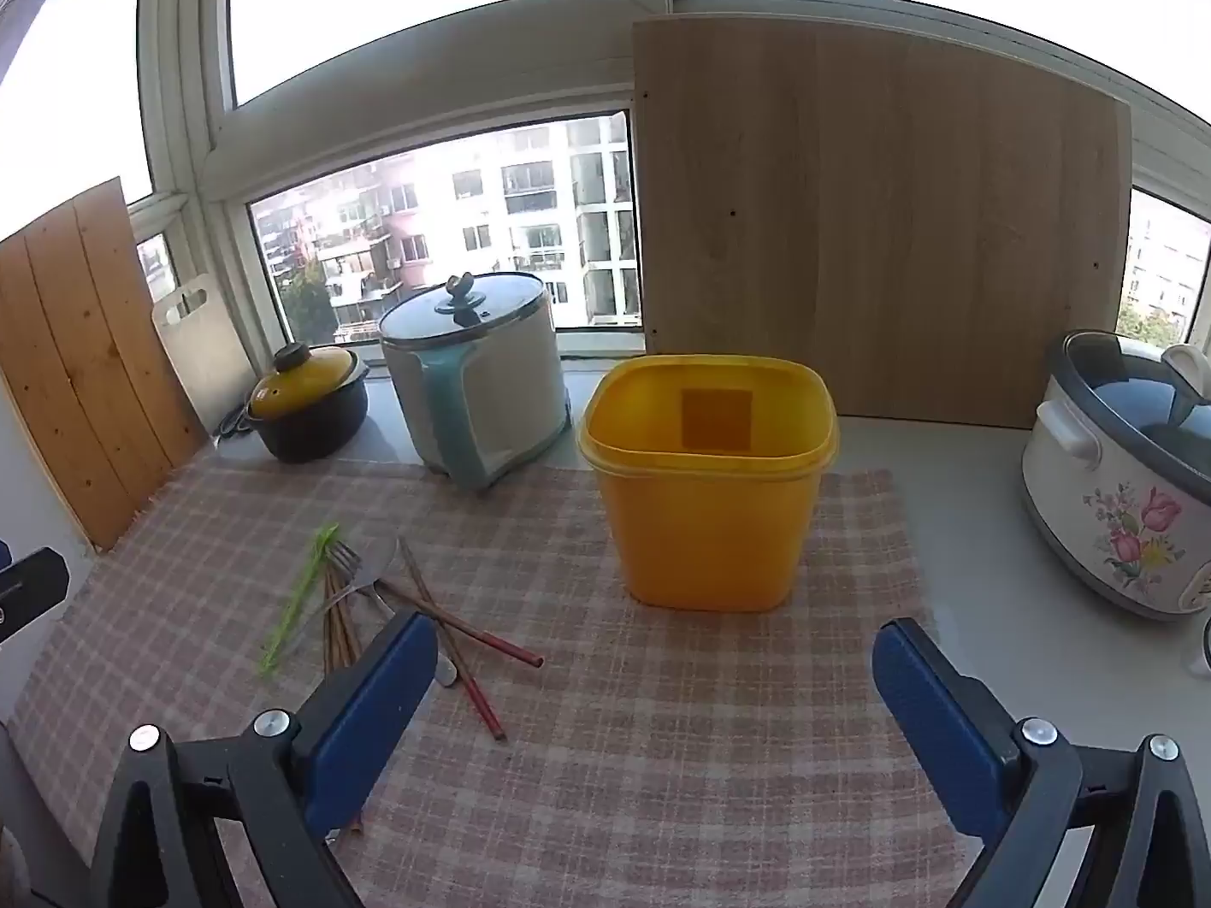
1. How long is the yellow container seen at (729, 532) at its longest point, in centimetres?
17.1
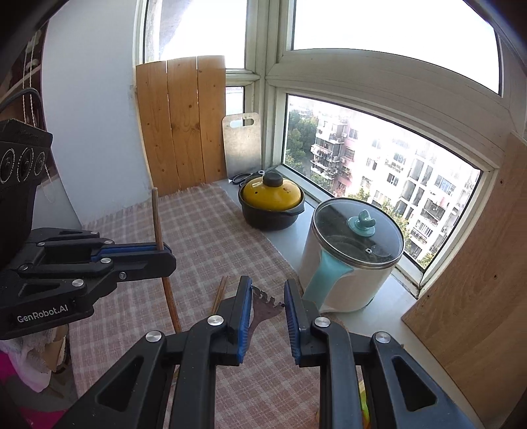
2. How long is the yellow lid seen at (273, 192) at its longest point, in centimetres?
14.5
